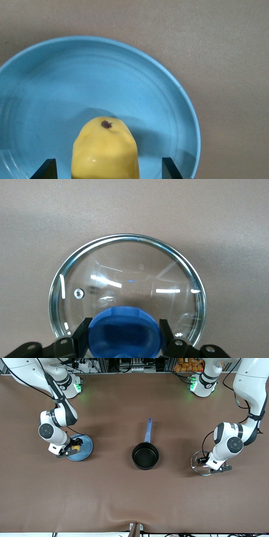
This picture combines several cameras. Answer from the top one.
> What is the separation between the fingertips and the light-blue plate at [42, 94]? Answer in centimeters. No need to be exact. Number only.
9
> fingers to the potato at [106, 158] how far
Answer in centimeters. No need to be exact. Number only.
5
